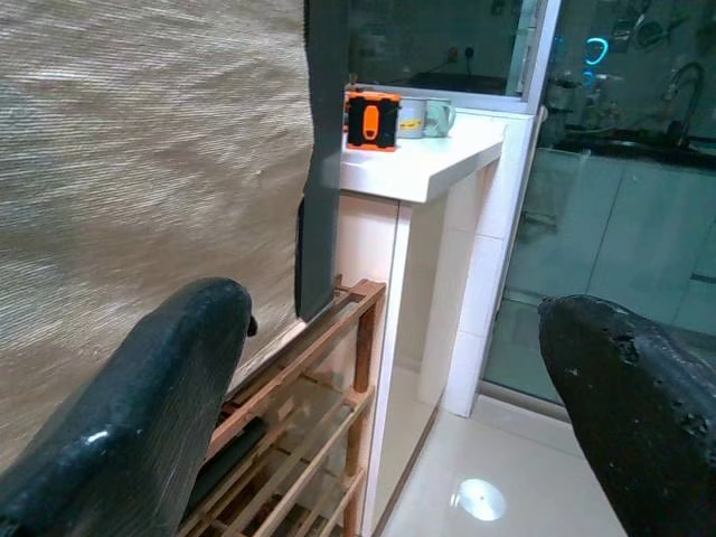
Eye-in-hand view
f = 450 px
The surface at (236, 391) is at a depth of 39.9 cm.
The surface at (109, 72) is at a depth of 21.6 cm.
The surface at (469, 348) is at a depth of 111.3 cm.
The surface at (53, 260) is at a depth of 21.4 cm.
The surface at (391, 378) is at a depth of 74.0 cm.
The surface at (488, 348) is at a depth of 119.7 cm.
